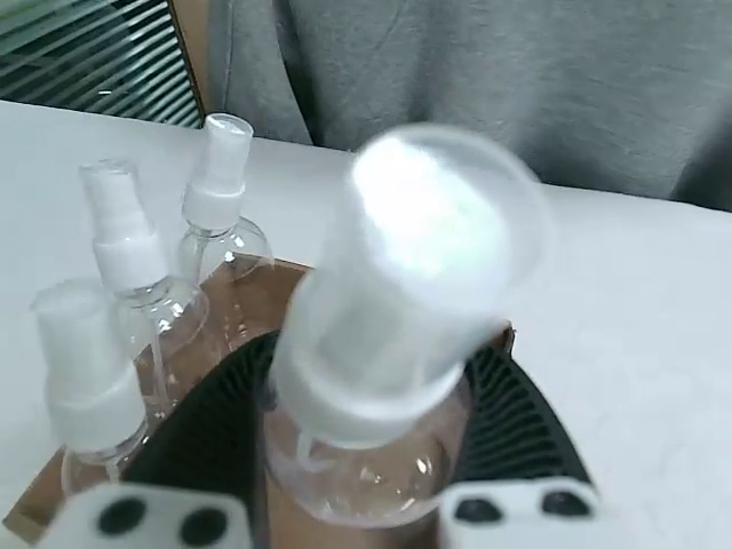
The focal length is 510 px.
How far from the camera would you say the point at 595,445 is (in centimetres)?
26.2

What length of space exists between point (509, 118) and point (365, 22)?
5.39 inches

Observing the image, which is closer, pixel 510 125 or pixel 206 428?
pixel 206 428

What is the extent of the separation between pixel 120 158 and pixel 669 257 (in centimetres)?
45.4

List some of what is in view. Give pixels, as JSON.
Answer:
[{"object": "spray-topped bottle", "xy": [402, 286]}]

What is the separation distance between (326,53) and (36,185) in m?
0.266

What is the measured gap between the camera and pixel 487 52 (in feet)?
1.267

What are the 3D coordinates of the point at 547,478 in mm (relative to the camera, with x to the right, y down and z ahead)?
(27, 33, 83)

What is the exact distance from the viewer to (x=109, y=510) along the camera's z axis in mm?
73

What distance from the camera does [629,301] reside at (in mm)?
332

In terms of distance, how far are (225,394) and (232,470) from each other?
2.0 centimetres

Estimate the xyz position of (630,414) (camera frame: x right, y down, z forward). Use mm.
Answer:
(134, 74, 274)

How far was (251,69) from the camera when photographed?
0.460 m

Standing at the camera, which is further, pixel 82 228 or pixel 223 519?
pixel 82 228

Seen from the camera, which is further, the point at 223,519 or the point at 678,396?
the point at 678,396

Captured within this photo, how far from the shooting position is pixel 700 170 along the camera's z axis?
0.423 meters

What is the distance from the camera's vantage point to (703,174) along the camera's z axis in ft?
1.390

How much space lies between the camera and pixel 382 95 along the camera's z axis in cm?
43.4
